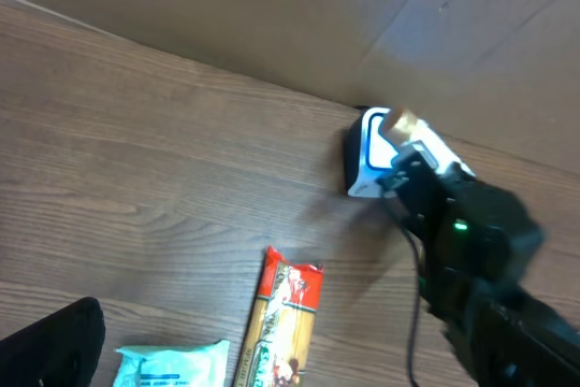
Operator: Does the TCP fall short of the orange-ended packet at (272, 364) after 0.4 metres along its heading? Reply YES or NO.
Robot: NO
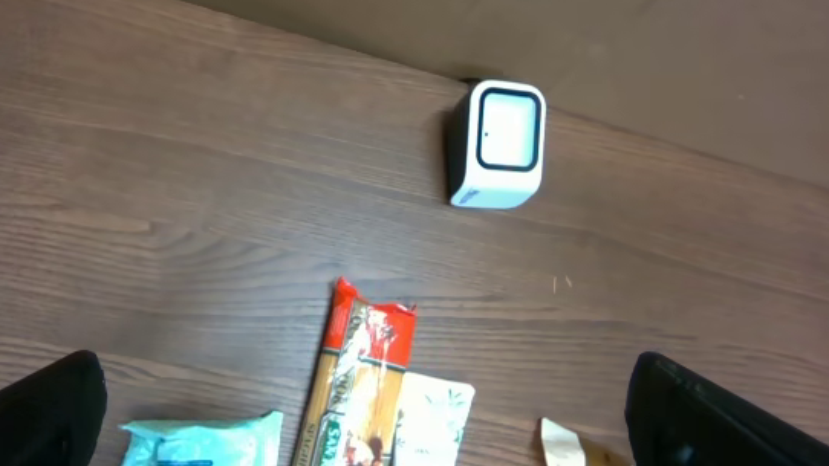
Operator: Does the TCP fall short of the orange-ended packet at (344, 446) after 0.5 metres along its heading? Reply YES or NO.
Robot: NO
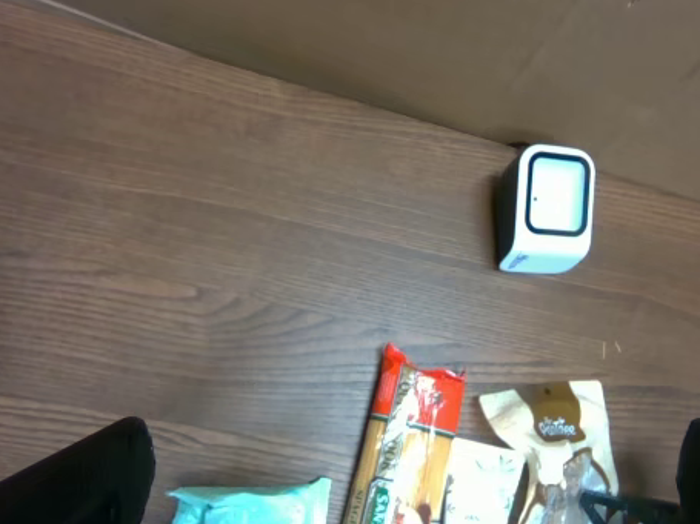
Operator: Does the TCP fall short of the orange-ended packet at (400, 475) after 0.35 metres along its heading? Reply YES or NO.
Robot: NO
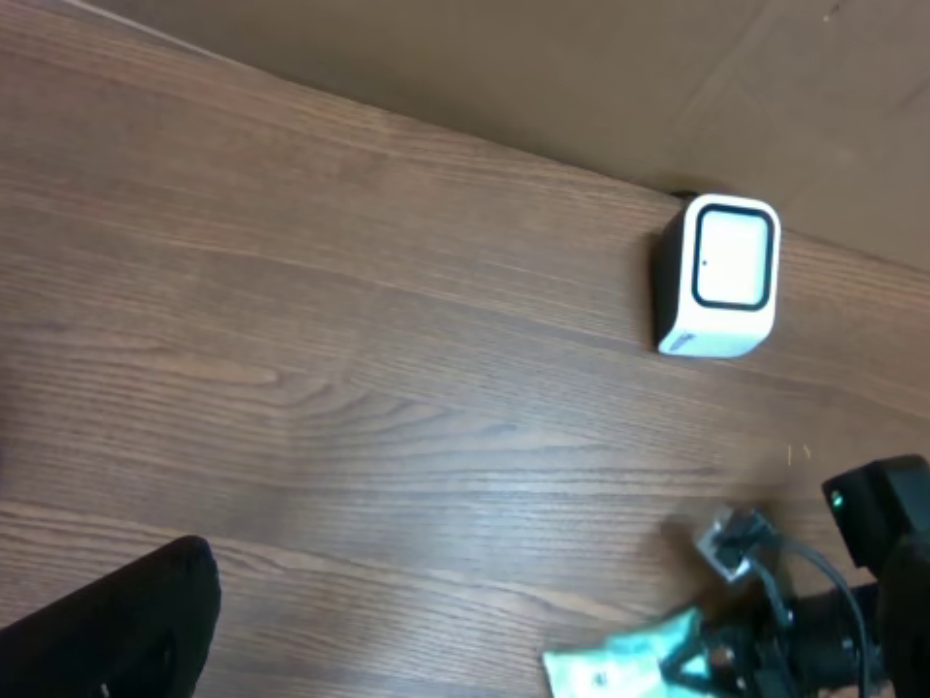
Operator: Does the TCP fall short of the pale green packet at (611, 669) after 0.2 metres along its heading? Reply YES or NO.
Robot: YES
